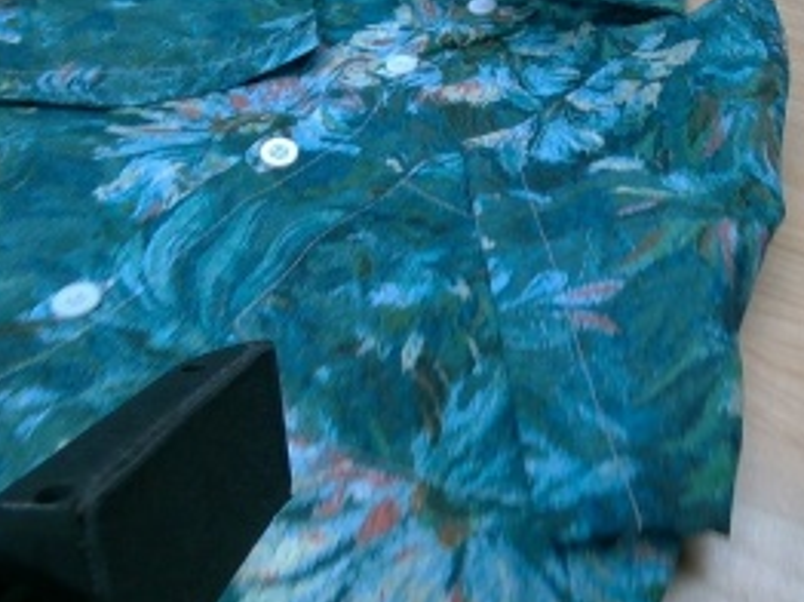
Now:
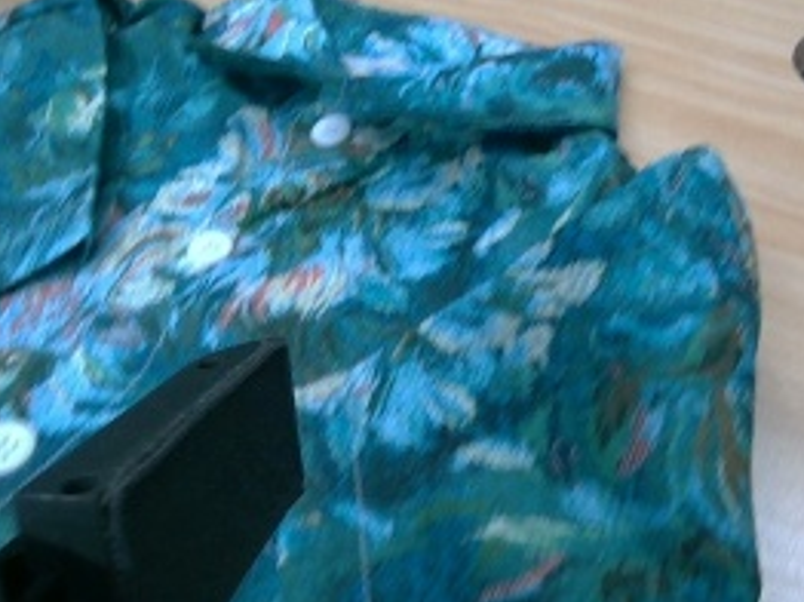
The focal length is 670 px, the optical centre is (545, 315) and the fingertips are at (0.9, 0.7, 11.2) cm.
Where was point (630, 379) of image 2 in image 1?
[713, 100]
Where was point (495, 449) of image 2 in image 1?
[617, 162]
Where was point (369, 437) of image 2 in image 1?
[529, 160]
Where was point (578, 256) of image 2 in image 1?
[682, 38]
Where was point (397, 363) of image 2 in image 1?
[548, 120]
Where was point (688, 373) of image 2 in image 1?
[748, 96]
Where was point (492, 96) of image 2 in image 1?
out of view
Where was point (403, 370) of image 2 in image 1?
[553, 124]
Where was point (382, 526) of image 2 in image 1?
[543, 198]
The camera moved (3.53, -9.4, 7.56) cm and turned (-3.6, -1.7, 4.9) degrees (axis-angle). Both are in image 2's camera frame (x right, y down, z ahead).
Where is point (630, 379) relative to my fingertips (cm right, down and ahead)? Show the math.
In image 1: (713, 100)
Lens distortion: small
With the camera's turn undone = (713, 100) rotated by (3.6, 1.7, -4.9) degrees = (717, 36)
Shift in y = 36 - 379 = -343 px
Pixels from centre = 36 - 315 = -279 px
Depth = (focal length * move down - pixels from centre * move ahead) / shift = (670 * (-9.4) - (-279) * 7.56) / (-343) = (-6298 - (-2109.24)) / (-343) = -4188.76 / (-343) = 12.2 cm
Right of the camera = (x - centre x) * depth / focal length = (630 - 545) * 12.2 / 670 = 1.5 cm
Down from the camera = (y - centre y) * depth / focal length = (379 - 315) * 12.2 / 670 = 1.2 cm
From the fingertips = (right, down, depth) - fingertips = (1.5, 1.2, 12.2) - (0.9, 0.7, 11.2) = (0.6, 0.5, 1.0) cm
Would the fingertips close on that exact spot? maybe
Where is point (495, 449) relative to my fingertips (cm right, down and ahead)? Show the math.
In image 1: (617, 162)
Lens distortion: small
With the camera's turn undone = (617, 162) rotated by (3.6, 1.7, -4.9) degrees = (623, 110)
Shift in y = 110 - 449 = -339 px
Pixels from centre = 110 - 315 = -205 px
Depth = (focal length * move down - pixels from centre * move ahead) / shift = (670 * (-9.4) - (-205) * 7.56) / (-339) = (-6298 - (-1549.8)) / (-339) = -4748.2 / (-339) = 14.0 cm
Right of the camera = (x - centre x) * depth / focal length = (495 - 545) * 14.0 / 670 = -1.0 cm
Down from the camera = (y - centre y) * depth / focal length = (449 - 315) * 14.0 / 670 = 2.8 cm
From the fingertips = (right, down, depth) - fingertips = (-1.0, 2.8, 14.0) - (0.9, 0.7, 11.2) = (-1.9, 2.1, 2.8) cm
Would the fingertips close on that exact spot? no
